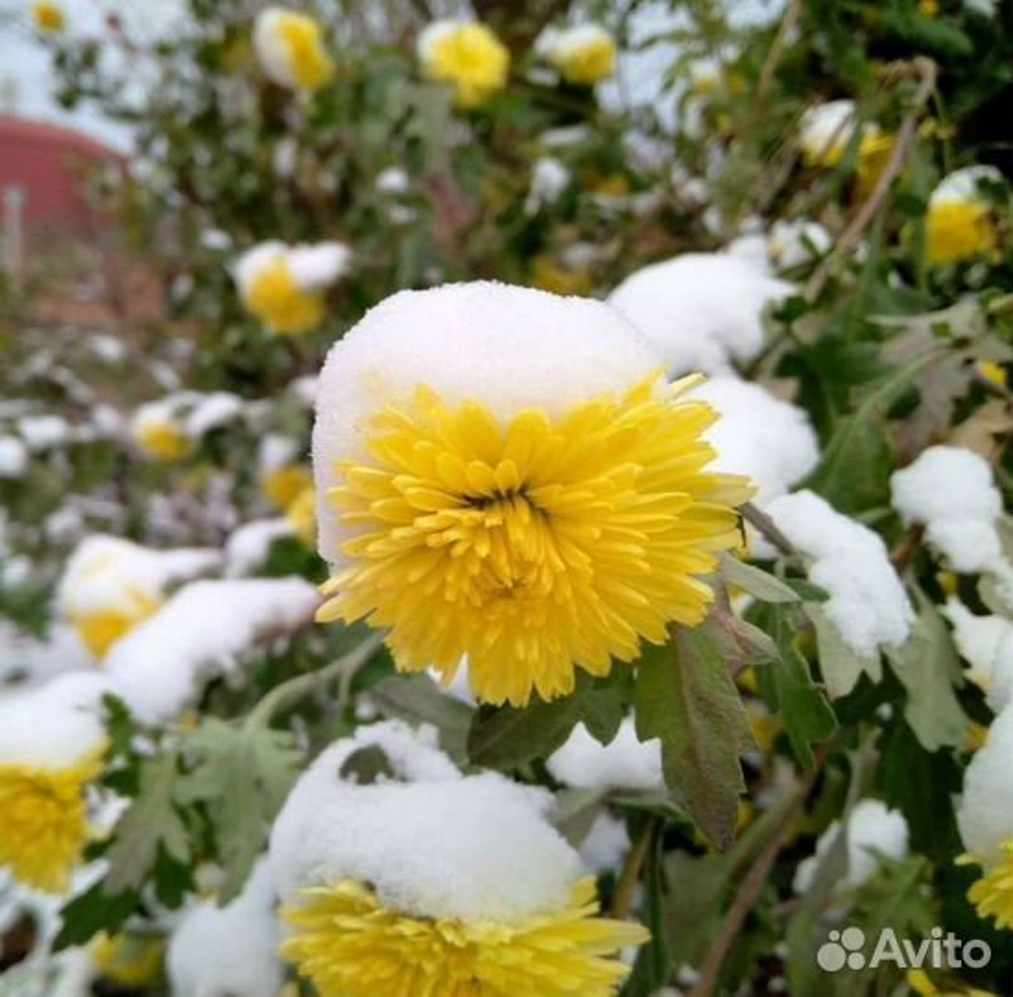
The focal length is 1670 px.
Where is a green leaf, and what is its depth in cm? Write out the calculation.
Pixel: (696, 724)
Endpoints: (676, 630), (722, 846)
Apparent size = sqrt((722 - 676)^2 + (846 - 630)^2) = 221 px
Real size ≈ 3.0 cm
Depth = focal length * real size / apparent size = 1670 * 3.0 / 221 = 22.7 cm
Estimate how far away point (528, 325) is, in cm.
22.8
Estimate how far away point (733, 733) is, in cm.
22.7
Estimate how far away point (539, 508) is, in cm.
21.9
